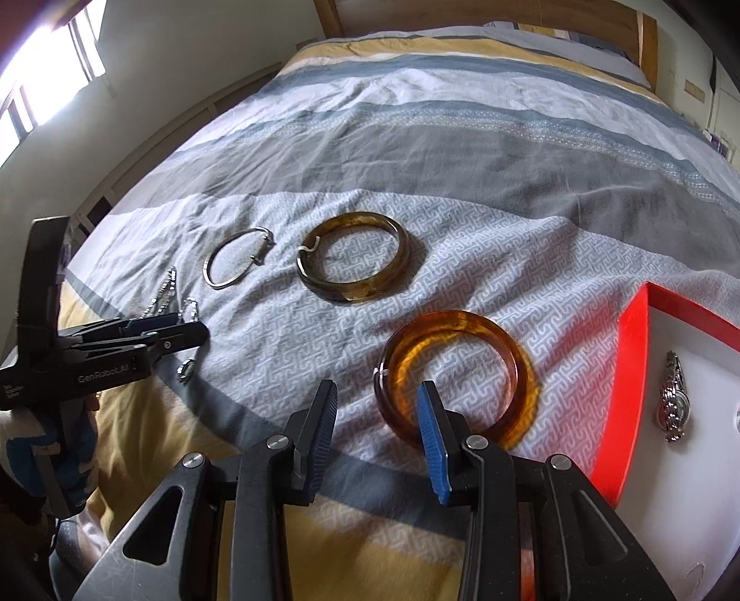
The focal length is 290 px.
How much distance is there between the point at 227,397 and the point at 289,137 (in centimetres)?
37.3

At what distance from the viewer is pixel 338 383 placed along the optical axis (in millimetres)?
142

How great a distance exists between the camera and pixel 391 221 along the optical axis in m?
0.19

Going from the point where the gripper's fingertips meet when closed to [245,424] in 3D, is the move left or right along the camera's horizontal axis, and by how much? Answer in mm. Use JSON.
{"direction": "left", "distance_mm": 72}

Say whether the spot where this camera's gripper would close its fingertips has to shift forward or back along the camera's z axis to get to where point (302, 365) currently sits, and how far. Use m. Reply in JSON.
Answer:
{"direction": "forward", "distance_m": 0.020}

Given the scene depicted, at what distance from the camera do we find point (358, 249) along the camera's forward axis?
18.7 centimetres

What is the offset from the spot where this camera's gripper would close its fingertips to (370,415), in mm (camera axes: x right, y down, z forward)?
(-4, 11, 2)

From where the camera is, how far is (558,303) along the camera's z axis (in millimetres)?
137

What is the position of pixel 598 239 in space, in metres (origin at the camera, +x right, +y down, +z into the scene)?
(0.157, -0.054, 0.152)

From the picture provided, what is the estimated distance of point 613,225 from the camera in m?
0.15

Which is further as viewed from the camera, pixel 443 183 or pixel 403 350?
pixel 443 183

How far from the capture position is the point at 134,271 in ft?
0.84

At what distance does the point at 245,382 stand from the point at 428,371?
102 millimetres

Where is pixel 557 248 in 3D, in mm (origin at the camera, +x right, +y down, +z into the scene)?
(117, -44, 156)

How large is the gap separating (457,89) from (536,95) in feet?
0.48

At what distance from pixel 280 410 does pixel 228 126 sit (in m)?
0.78

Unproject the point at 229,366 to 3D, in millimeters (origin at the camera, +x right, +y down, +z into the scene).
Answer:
(-91, 31, 158)

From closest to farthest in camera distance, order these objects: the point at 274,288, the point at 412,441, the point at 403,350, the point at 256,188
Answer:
1. the point at 412,441
2. the point at 403,350
3. the point at 274,288
4. the point at 256,188

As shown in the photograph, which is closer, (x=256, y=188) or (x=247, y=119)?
(x=256, y=188)

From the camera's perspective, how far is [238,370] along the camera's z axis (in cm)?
15.5

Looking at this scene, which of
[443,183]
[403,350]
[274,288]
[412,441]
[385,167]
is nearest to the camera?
[412,441]

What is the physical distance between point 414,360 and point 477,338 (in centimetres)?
3.5

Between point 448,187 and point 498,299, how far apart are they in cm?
10.9

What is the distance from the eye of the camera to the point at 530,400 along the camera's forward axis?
0.386ft

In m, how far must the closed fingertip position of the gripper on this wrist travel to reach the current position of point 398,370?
0.02

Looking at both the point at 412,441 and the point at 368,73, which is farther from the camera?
the point at 368,73

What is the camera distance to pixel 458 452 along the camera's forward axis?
73 millimetres
